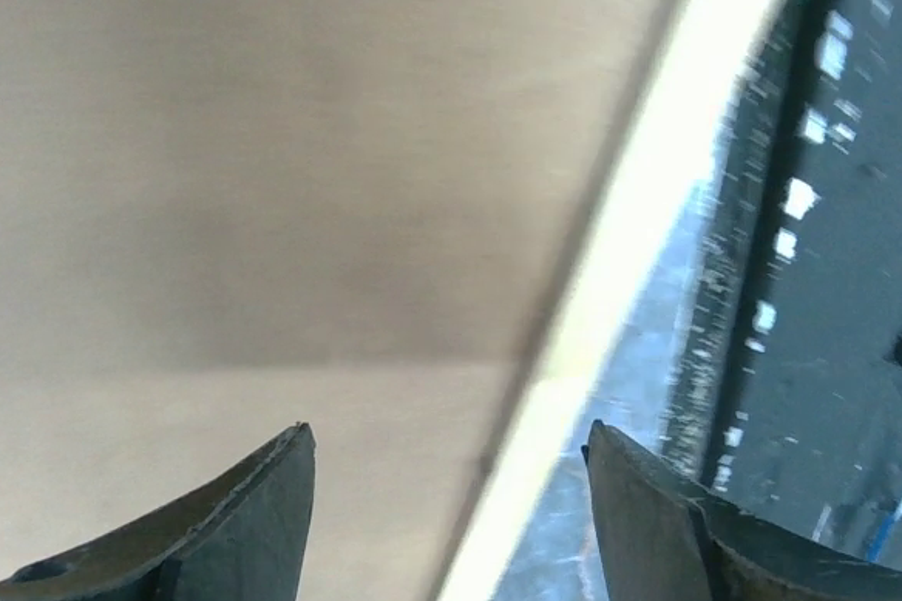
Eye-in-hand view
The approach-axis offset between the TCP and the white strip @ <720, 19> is 6 centimeters.
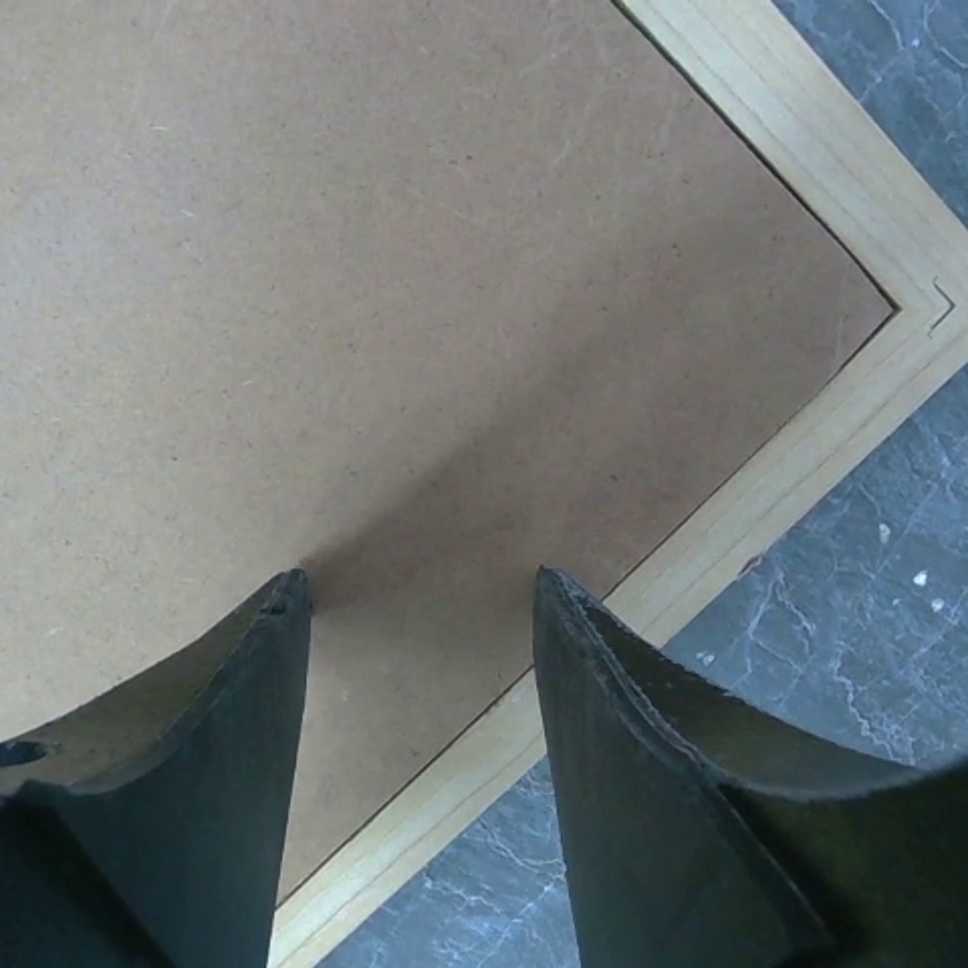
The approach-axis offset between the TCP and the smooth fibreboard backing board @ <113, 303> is 3 centimeters.
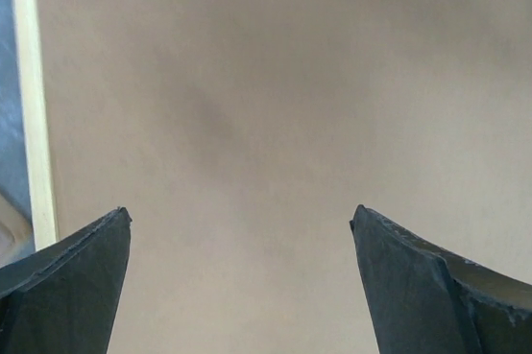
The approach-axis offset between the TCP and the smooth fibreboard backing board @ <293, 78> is 13 centimeters.
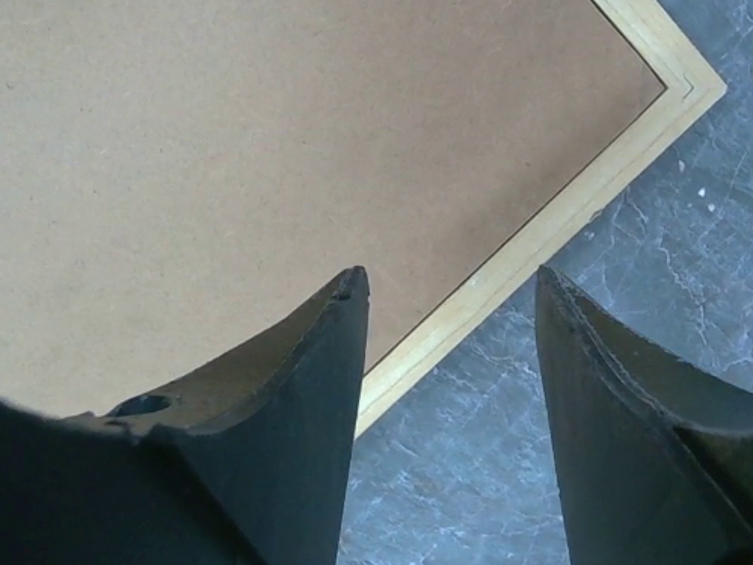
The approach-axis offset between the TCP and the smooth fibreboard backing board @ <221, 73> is 9 centimeters.
